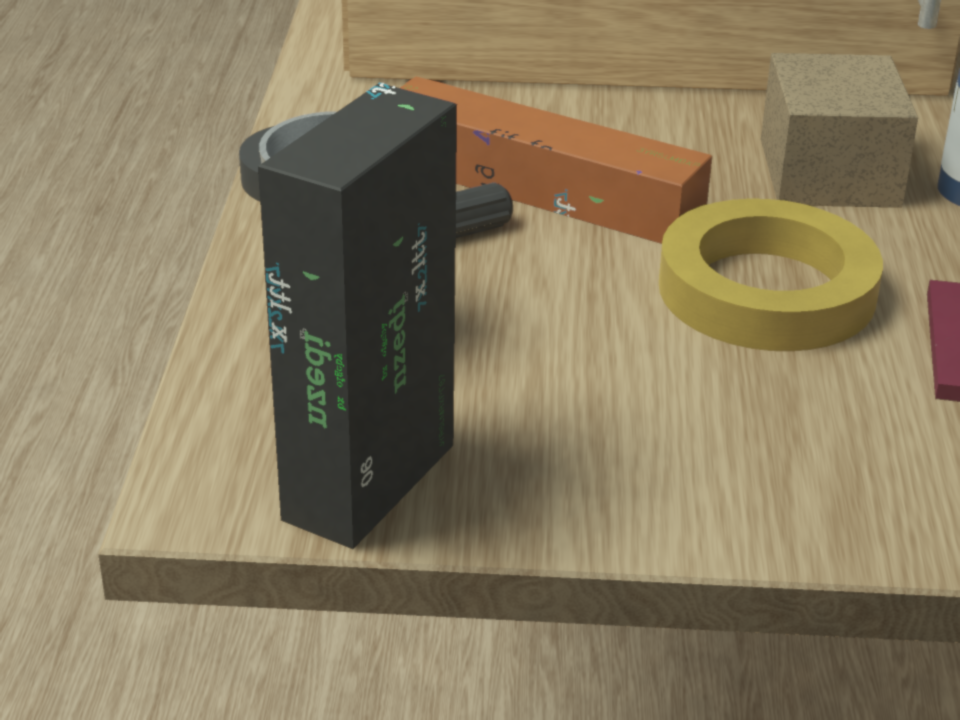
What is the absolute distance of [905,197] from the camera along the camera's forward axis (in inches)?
38.95

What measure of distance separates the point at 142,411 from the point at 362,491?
1.266 meters

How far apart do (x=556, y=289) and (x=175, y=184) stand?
156.4cm

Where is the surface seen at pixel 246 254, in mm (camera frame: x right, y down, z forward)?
(-127, -57, 924)

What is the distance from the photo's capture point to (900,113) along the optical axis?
948 mm

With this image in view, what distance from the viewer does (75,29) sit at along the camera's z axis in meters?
2.807

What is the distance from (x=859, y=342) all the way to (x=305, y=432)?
1.026 feet

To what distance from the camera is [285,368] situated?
2.258 ft

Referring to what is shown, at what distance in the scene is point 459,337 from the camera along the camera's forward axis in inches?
33.87

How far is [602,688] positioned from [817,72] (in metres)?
0.769

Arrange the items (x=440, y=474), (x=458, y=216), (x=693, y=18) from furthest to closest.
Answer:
(x=693, y=18) > (x=458, y=216) > (x=440, y=474)

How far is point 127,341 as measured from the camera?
2.053 m

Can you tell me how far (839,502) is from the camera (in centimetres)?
75.7

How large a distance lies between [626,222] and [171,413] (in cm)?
28.7

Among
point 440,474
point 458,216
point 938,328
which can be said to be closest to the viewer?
point 440,474

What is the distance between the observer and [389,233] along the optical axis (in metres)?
0.668

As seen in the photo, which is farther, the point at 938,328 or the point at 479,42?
the point at 479,42

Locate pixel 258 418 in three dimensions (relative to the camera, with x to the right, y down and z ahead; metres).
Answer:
(-0.105, 0.028, 0.801)

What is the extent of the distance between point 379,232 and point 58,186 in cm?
180.3

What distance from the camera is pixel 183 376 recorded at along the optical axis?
2.717ft

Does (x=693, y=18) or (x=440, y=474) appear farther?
(x=693, y=18)

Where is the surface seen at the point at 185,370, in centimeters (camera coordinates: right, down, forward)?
(-14.4, 0.5, 83.2)
